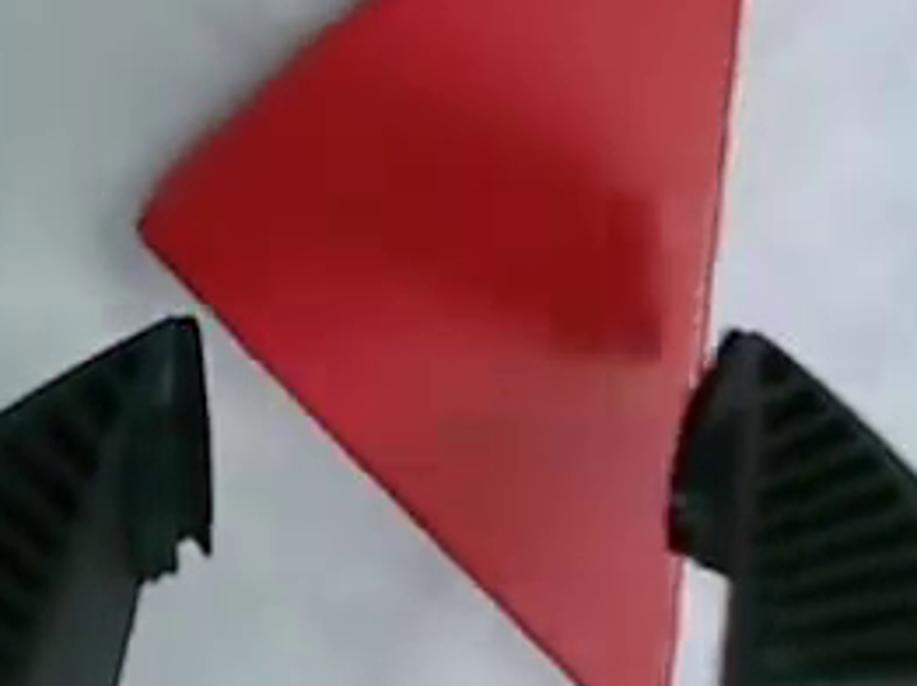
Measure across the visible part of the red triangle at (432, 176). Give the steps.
True size ≈ 4.8 cm
Endpoints: (188, 150), (720, 207)
Apparent size = sqrt((720 - 188)^2 + (207 - 150)^2) = 535 px
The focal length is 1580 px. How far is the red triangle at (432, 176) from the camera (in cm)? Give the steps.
Distance = focal length * true size / apparent size = 1580 * 4.8 / 535 = 14.2 cm
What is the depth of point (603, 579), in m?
0.148
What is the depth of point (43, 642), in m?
0.095
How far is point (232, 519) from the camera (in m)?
0.151
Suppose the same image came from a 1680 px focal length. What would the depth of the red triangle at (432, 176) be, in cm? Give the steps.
Distance = focal length * true size / apparent size = 1680 * 4.8 / 535 = 15.1 cm
